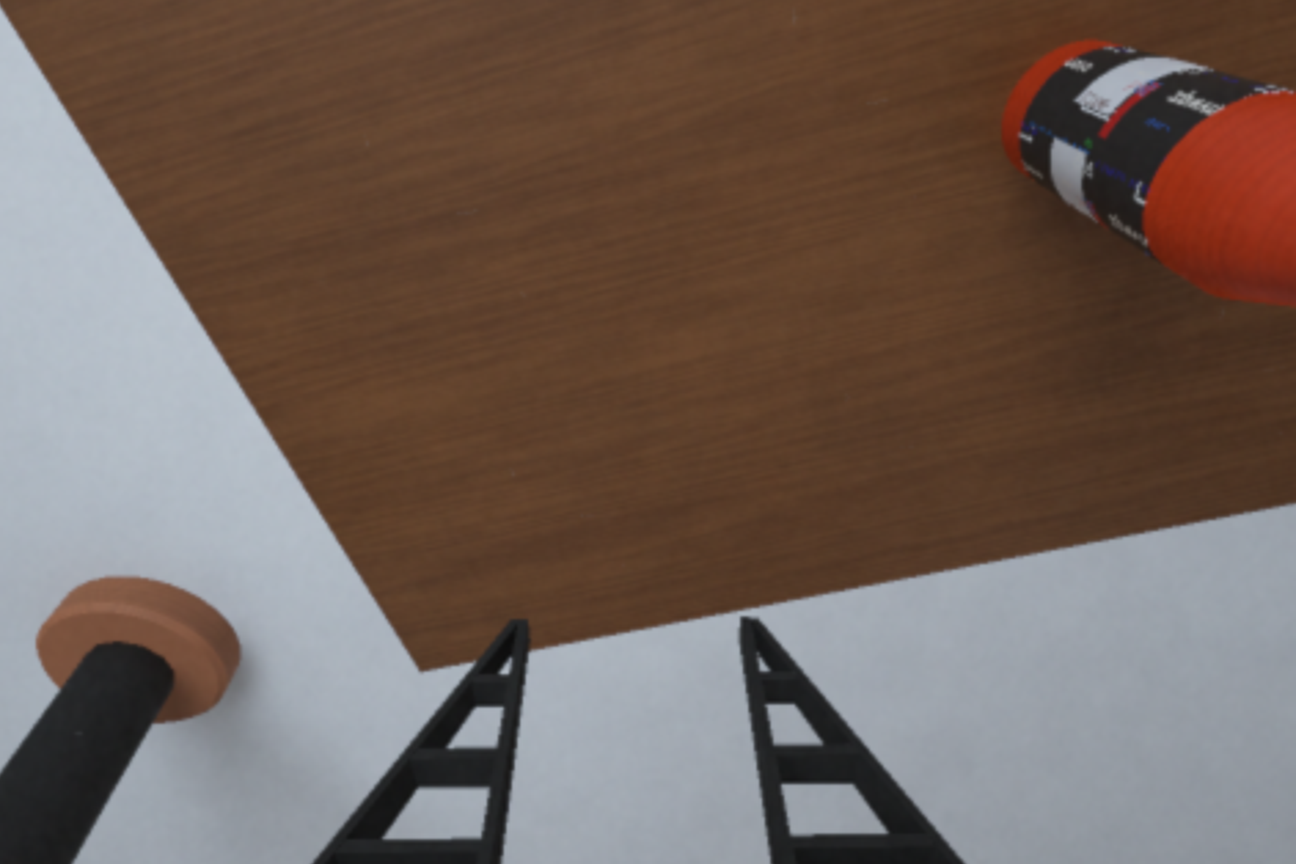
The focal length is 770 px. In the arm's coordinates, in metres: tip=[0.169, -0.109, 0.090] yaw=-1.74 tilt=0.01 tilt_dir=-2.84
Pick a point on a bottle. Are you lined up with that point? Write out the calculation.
Bottle: pixel (1267, 193)
Going straight down, the gripper lands at: (629, 240)
Error right in the picture ≈ 0.137 m
Error up in the picture ≈ 0.052 m
Picture right, in the arm's axes = (cos(yaw), sin(yaw)) = (cos(-1.74), sin(-1.74)) = (-0.168, -0.986)
Picture up, in the arm's axes = (-sin(yaw), cos(yaw)) = (0.986, -0.168)
Move = error right × picture right + error up × picture up = 0.137 × (-0.168, -0.986) + 0.052 × (0.986, -0.168) = (0.028, -0.144) m
Goal = tip + move = (0.169, -0.109) + (0.028, -0.144) = (0.197, -0.253) m
Length of the move = √(0.028² + (-0.144)²) = 0.147 m
Lined up (within 0.02 m)? 0.147 ≥ 0.02, so no
